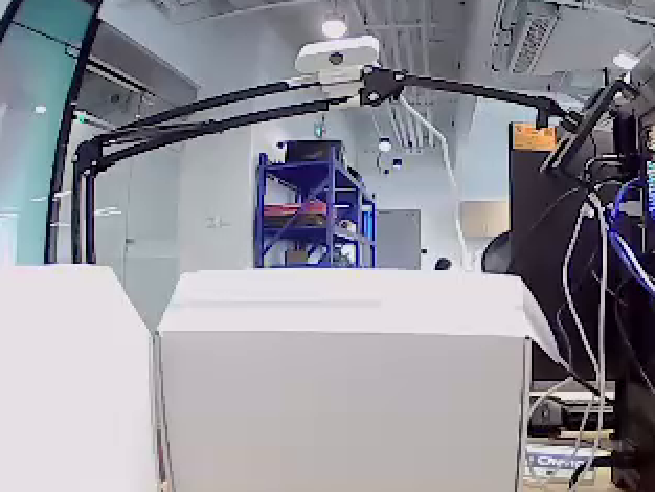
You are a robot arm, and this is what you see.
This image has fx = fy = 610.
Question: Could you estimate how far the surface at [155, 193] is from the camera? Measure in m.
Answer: 4.133 m from the camera.

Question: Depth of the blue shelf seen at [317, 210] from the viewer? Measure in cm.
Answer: 428.4 cm from the camera.

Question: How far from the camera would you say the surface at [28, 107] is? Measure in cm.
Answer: Looks like 223.9 cm.

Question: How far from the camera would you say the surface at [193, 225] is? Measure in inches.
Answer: Somewhere near 174.3 in.

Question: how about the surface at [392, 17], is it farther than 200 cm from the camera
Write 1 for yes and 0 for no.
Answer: 1

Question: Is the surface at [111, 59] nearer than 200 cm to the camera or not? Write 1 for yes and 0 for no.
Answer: 0

